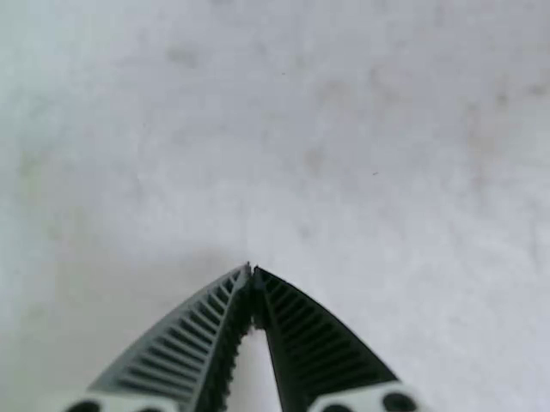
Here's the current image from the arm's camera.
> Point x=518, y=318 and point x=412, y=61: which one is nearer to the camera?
point x=518, y=318
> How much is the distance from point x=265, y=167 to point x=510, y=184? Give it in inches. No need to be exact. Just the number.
3
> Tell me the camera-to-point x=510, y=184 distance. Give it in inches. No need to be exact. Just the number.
5
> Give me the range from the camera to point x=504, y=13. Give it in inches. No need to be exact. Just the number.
6
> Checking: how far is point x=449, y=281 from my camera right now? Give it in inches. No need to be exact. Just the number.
5
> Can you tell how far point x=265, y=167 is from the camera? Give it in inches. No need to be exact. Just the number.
6
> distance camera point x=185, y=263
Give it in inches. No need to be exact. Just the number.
6
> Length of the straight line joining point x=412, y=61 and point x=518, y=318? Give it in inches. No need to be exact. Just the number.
4
